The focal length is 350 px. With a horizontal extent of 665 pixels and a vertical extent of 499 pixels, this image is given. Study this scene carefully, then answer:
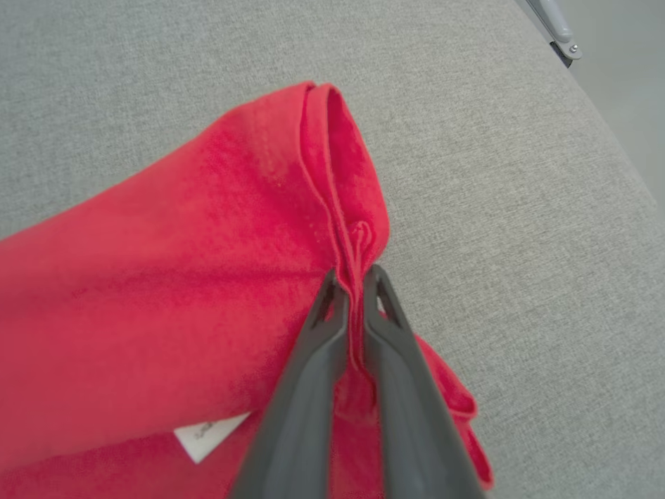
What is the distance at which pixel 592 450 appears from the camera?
0.159 metres

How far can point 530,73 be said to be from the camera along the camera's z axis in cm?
23.0

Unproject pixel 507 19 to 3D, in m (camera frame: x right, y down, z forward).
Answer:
(0.129, -0.170, 0.249)

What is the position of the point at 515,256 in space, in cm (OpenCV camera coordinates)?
(9.7, 0.4, 18.2)

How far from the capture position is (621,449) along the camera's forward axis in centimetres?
16.1

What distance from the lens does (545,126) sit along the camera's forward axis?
0.214 meters

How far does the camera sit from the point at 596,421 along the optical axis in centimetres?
16.3

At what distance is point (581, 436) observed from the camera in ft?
0.525

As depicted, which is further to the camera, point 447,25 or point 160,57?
point 447,25

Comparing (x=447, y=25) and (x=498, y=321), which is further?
(x=447, y=25)

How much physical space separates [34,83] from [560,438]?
1.070 ft

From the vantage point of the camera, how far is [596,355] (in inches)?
6.76

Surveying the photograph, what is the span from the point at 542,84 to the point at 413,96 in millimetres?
97

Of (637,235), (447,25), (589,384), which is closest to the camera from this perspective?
(589,384)

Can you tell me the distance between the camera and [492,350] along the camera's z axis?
6.54 inches

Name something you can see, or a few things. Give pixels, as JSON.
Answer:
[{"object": "garment", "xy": [137, 291]}]

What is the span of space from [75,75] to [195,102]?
6.9cm

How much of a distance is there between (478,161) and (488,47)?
0.097m
